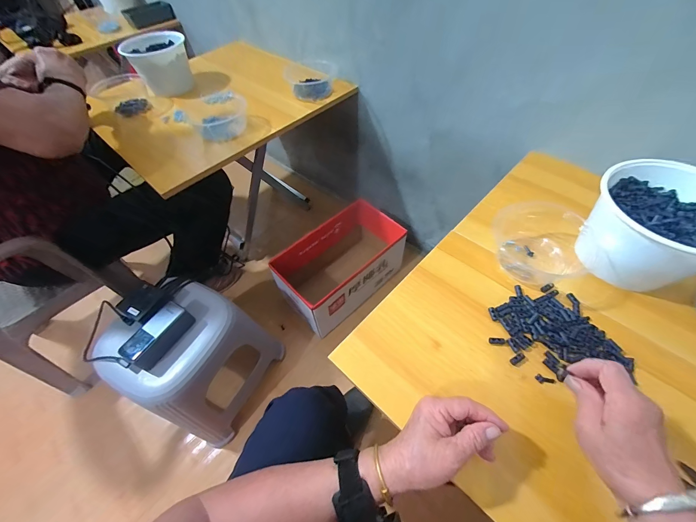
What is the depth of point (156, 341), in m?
0.58
